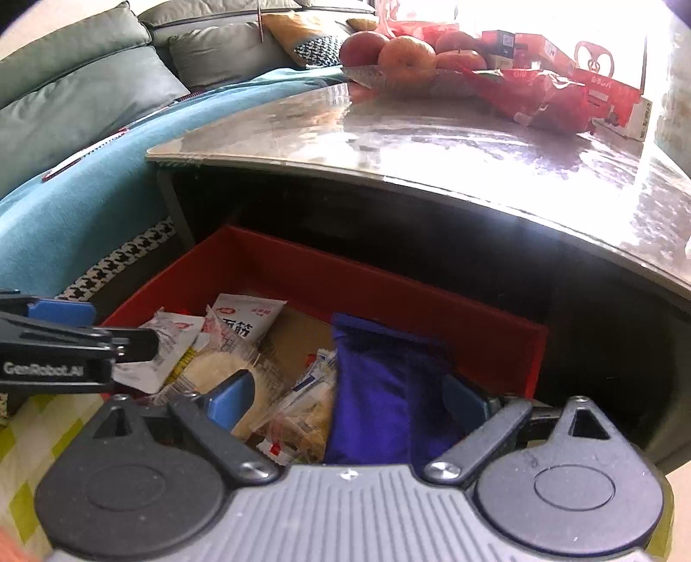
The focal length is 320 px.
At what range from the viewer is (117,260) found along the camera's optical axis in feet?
0.945

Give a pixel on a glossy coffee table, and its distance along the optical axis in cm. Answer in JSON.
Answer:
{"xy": [389, 138], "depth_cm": 21.9}

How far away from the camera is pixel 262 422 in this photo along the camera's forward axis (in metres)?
0.186

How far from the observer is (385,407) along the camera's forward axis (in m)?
0.131

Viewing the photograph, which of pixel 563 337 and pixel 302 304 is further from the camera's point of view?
pixel 302 304

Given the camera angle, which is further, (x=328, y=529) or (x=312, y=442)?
(x=312, y=442)

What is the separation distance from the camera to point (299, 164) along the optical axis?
18.9cm

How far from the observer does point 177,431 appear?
0.074 meters

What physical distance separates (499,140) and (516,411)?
9.22 inches

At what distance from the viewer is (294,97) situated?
0.427m

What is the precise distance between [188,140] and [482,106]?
0.348 metres

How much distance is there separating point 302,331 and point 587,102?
1.266ft

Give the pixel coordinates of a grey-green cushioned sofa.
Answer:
[87,87]

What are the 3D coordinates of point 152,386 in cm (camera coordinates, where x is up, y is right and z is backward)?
(-5.2, -12.1, -16.8)

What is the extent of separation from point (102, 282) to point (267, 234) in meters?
0.198

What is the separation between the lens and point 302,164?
7.43 inches

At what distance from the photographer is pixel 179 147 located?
0.878 feet

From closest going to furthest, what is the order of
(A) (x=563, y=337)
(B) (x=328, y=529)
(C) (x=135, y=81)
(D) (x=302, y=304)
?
(B) (x=328, y=529), (A) (x=563, y=337), (D) (x=302, y=304), (C) (x=135, y=81)

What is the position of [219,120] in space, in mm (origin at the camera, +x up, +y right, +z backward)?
(236, -168, -345)
